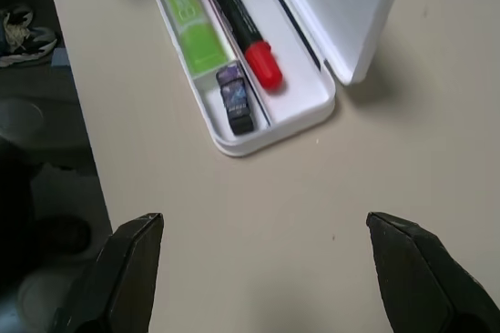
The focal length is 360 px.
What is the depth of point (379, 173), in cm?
21.7
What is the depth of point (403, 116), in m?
0.225
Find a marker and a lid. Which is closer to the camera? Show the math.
Marker: pixel (255, 48), depth ≈ 24.6 cm
Lid: pixel (344, 18), depth ≈ 20.1 cm
Depths: 20.1 < 24.6
Closer to the camera: lid
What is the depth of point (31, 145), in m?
0.441
